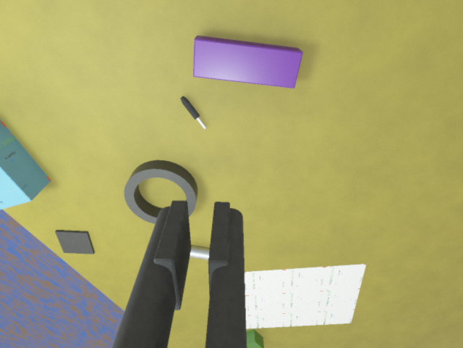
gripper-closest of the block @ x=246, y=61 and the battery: the block
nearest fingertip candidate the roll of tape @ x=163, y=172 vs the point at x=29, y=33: the roll of tape
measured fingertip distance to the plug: 25.9 centimetres
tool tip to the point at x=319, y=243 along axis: 25.9 centimetres
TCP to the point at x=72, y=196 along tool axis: 25.5 centimetres
